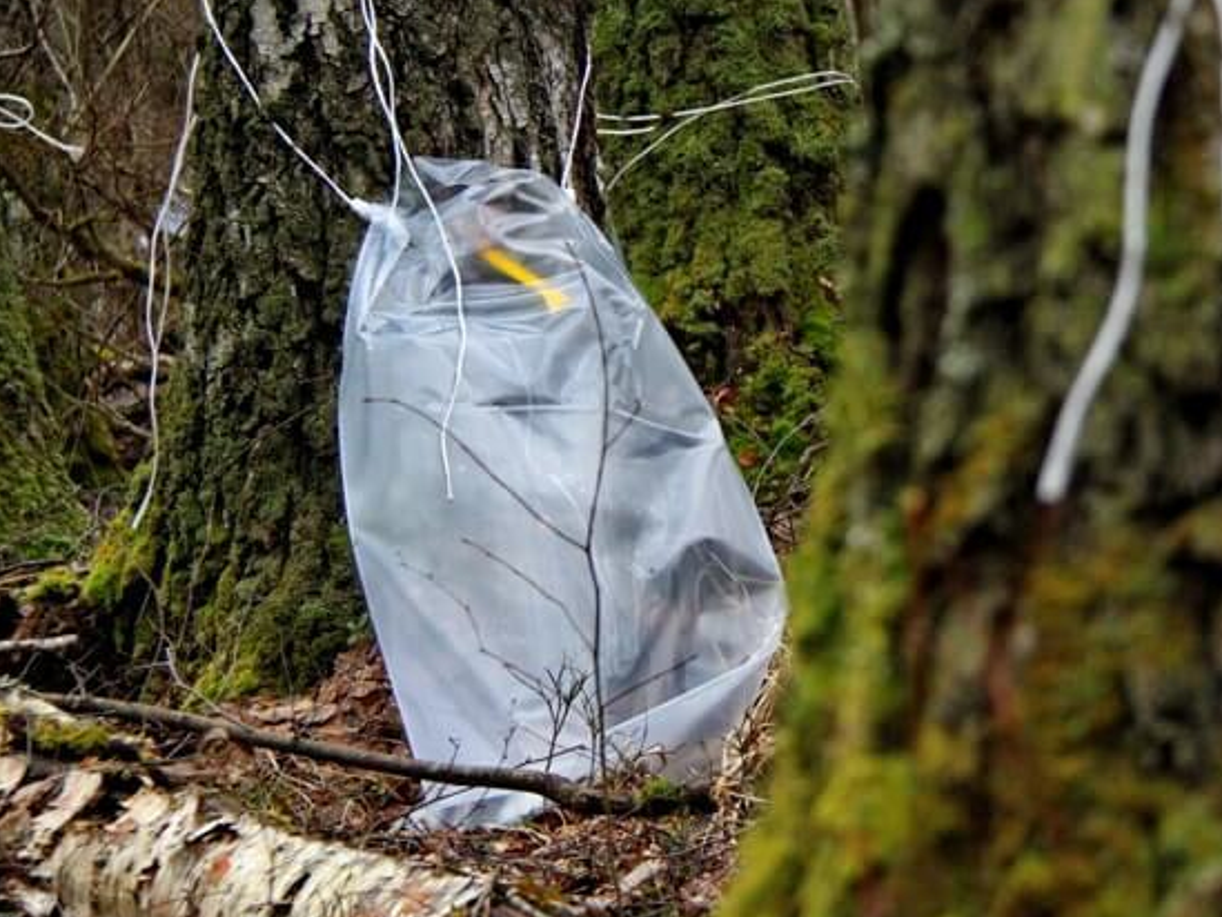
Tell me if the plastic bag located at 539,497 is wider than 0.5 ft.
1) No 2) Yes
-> 2
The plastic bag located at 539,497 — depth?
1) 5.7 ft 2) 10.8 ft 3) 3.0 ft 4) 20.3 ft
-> 2
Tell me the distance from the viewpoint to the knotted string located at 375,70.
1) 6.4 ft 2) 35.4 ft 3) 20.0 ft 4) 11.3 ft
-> 4
